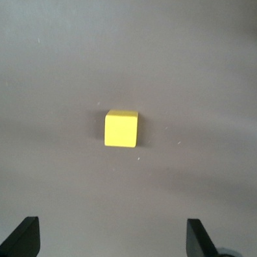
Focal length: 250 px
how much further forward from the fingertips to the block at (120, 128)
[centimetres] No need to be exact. 23
